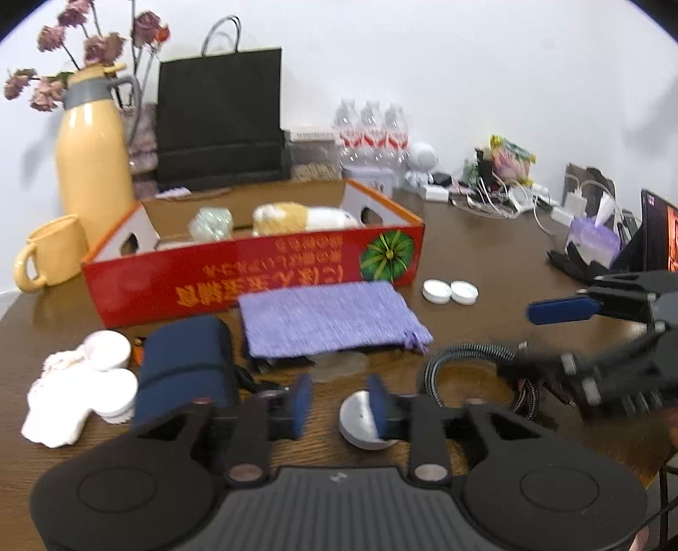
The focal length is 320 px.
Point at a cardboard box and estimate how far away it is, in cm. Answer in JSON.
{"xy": [135, 282], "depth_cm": 22.9}
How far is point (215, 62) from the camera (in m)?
0.435
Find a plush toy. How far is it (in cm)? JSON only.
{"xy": [276, 218], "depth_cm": 33.2}
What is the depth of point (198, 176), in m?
0.547
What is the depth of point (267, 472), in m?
0.060
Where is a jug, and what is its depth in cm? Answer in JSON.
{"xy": [93, 161], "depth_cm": 33.2}
